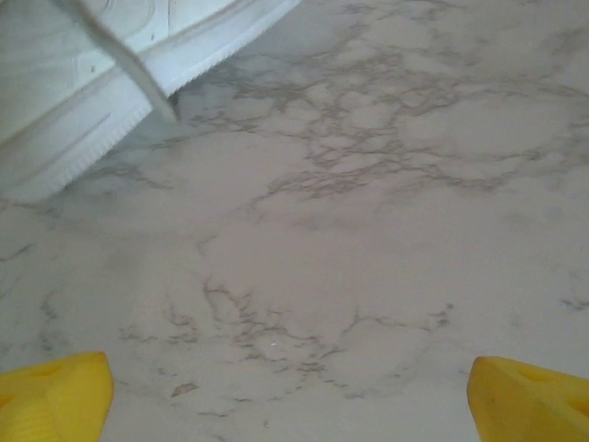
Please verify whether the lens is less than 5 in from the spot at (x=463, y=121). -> No.
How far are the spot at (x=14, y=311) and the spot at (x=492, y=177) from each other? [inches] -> 12.7 in.
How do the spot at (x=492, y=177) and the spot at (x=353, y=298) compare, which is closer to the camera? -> The spot at (x=353, y=298).
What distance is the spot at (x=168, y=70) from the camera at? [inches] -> 9.1 in.
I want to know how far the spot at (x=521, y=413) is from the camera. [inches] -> 2.9 in.
